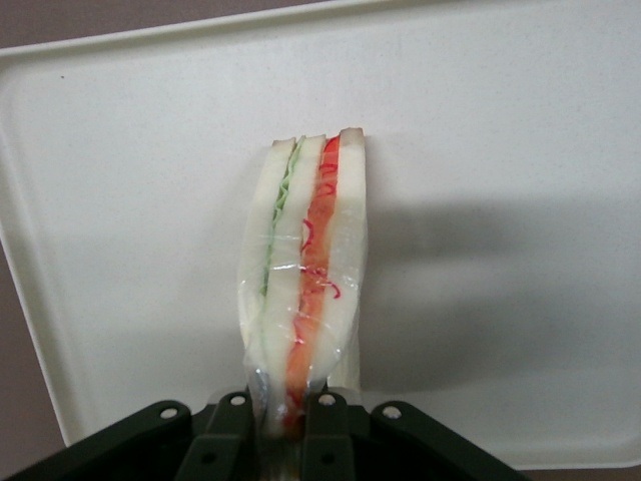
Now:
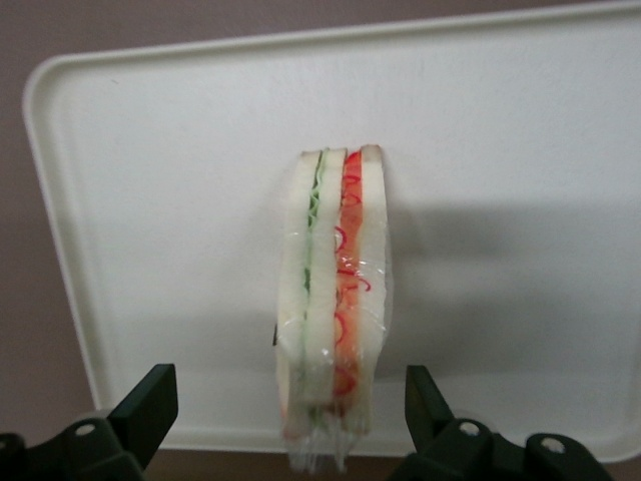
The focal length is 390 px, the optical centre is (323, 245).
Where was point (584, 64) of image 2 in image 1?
[575, 33]
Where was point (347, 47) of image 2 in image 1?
[316, 27]
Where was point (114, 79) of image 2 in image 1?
[62, 74]
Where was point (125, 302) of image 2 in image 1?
[90, 320]
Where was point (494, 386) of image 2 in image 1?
[497, 390]
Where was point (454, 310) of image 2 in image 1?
[449, 309]
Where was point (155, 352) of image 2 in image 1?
[125, 373]
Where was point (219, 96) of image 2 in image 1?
[179, 88]
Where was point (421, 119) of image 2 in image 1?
[401, 102]
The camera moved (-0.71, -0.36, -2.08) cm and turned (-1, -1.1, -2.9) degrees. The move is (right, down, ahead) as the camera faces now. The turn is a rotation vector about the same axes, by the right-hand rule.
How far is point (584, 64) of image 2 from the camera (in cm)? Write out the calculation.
Match in image 1: (575, 33)
Lens distortion: small
Without the rotation = (575, 33) rotated by (1, 1.1, 2.9) degrees = (599, 35)
Shift in y = 35 - 64 = -29 px
Pixels from centre = 35 - 245 = -210 px
Depth = (focal length · move down - pixels from centre · move ahead) / shift = (390 · (-0.36) - (-210) · (-2.08)) / (-29) = (-140.4 - 436.8) / (-29) = -577.2 / (-29) = 19.9 cm
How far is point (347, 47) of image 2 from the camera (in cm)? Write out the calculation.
Match in image 1: (316, 27)
Lens distortion: small
Without the rotation = (316, 27) rotated by (1, 1.1, 2.9) degrees = (335, 18)
Shift in y = 18 - 47 = -29 px
Pixels from centre = 18 - 245 = -227 px
Depth = (focal length · move down - pixels from centre · move ahead) / shift = (390 · (-0.36) - (-227) · (-2.08)) / (-29) = (-140.4 - 472.16) / (-29) = -612.56 / (-29) = 21.1 cm
